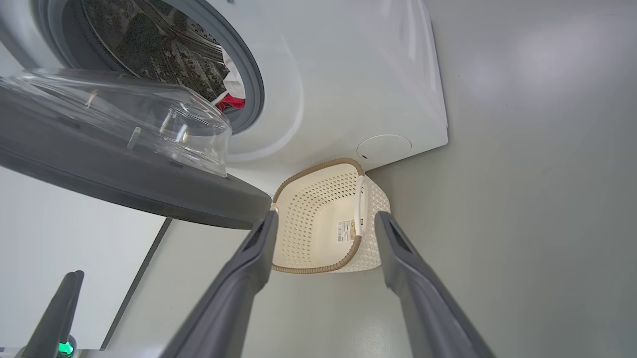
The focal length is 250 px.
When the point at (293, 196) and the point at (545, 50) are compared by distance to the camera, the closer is the point at (545, 50).
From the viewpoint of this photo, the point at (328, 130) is 459 millimetres away.
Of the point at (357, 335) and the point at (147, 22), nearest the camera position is the point at (357, 335).
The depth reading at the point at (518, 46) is 454 millimetres.
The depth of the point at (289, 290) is 672 millimetres.
